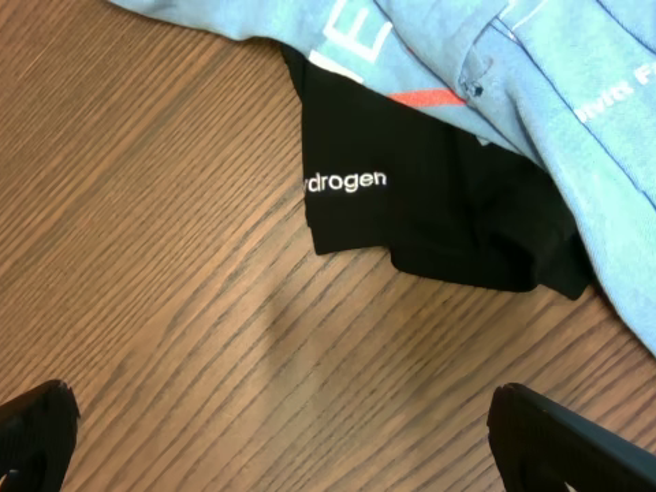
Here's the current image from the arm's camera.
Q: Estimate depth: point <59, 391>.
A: 84 mm from the camera.
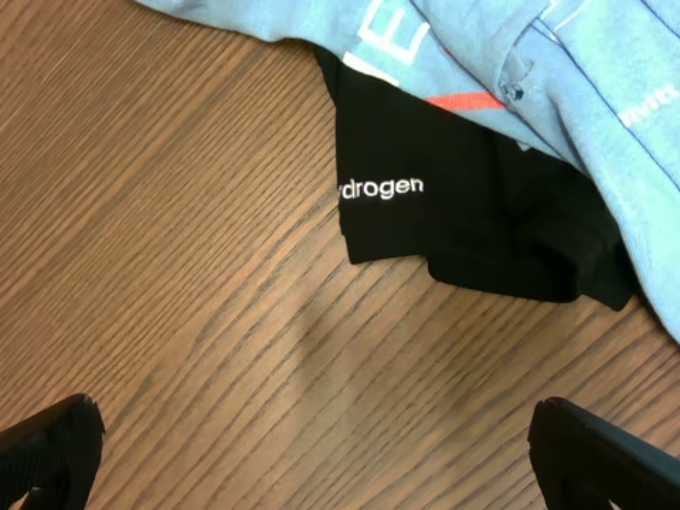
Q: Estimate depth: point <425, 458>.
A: 226 mm from the camera.
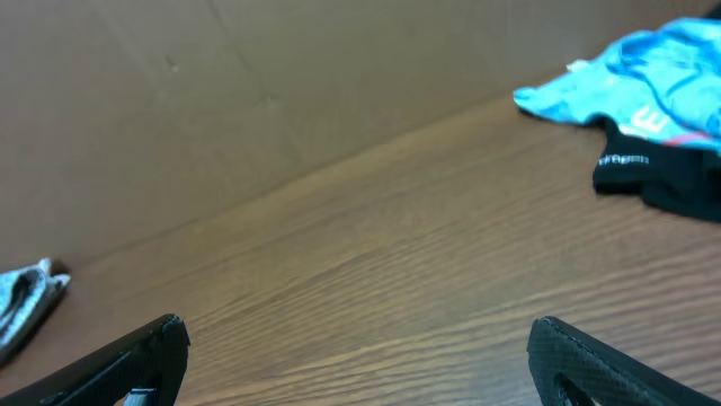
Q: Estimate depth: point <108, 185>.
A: 645 mm from the camera.
